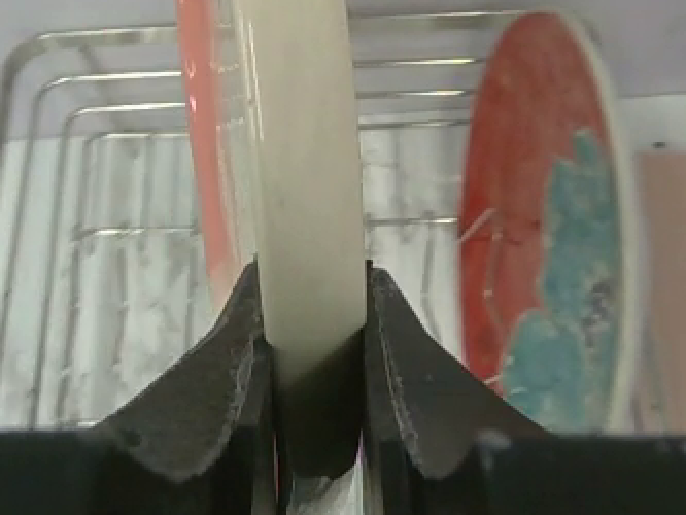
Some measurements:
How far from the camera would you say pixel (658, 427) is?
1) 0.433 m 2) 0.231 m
1
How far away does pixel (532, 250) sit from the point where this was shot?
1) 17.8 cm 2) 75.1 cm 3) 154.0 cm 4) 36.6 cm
4
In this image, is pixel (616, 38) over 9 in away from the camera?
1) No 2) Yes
2
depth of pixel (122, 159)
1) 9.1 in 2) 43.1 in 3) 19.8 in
3
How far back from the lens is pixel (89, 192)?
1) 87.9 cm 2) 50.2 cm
2
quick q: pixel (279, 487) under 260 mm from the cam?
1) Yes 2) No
1
